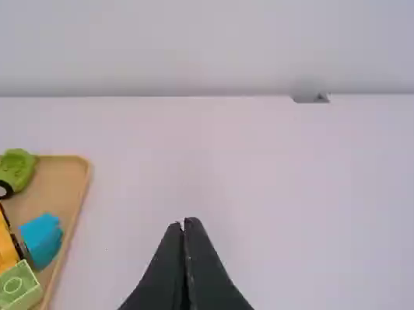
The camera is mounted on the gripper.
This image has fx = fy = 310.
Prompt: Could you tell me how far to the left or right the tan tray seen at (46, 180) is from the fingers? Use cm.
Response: Probably 17.0 centimetres to the left.

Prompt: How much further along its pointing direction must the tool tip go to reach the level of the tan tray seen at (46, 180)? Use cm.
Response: Around 23.6 centimetres to go.

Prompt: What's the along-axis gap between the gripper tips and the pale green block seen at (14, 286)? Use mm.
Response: 91 millimetres from the fingertips.

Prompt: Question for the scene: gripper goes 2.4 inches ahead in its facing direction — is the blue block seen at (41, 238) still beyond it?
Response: Yes

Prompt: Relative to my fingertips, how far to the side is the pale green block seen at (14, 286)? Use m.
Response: Looks like 0.137 metres to the left.

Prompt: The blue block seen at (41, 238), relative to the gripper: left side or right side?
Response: Left, as far as I can tell.

